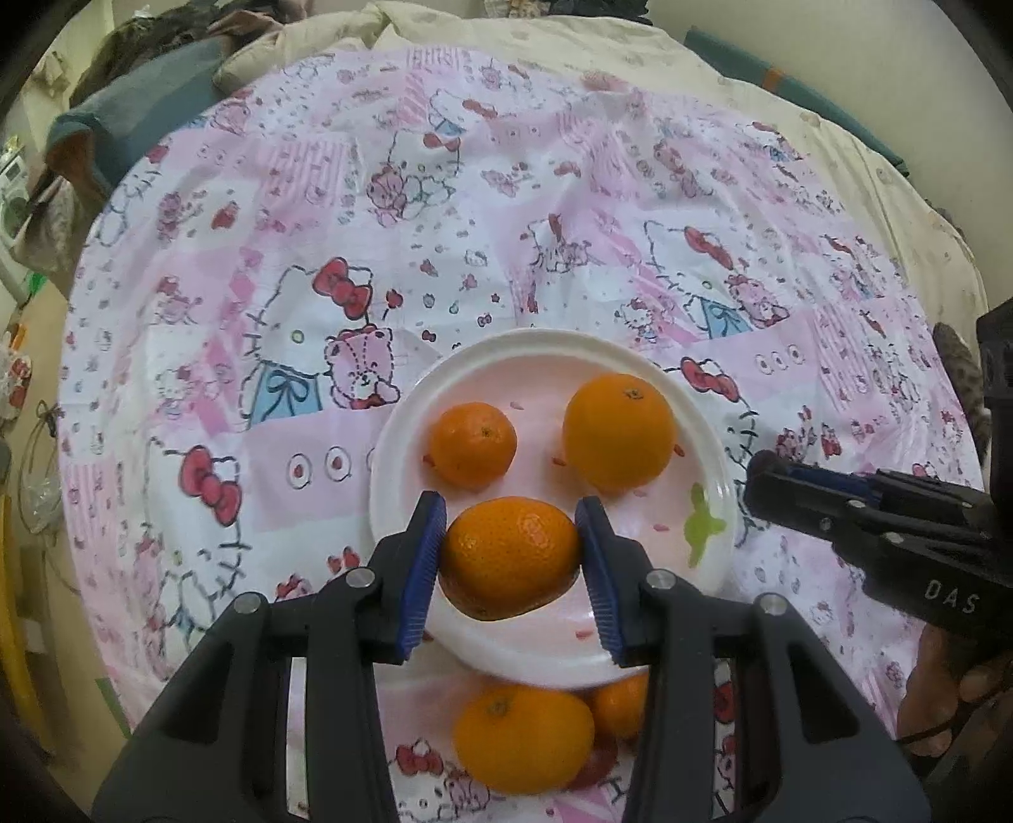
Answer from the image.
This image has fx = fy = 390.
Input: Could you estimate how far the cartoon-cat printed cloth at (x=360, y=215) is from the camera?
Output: ~29.2 centimeters
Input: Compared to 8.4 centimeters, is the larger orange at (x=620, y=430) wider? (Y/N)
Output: N
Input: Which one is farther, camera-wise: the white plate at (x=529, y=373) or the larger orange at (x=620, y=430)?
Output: the white plate
